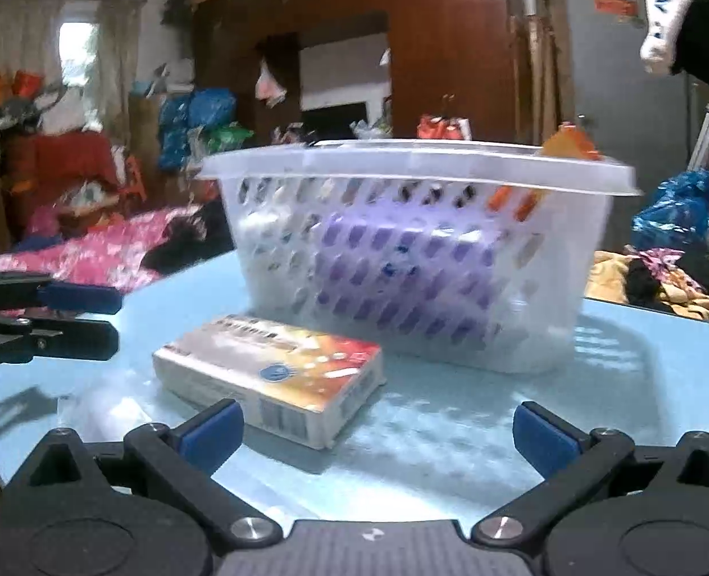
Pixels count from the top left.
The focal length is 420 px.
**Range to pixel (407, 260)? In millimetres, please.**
238 mm

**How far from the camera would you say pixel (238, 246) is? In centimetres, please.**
29.9 cm

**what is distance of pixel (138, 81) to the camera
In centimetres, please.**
315.8 cm

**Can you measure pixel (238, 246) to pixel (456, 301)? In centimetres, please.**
16.0 cm

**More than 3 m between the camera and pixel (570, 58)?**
no

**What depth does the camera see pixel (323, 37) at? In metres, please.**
2.911 m

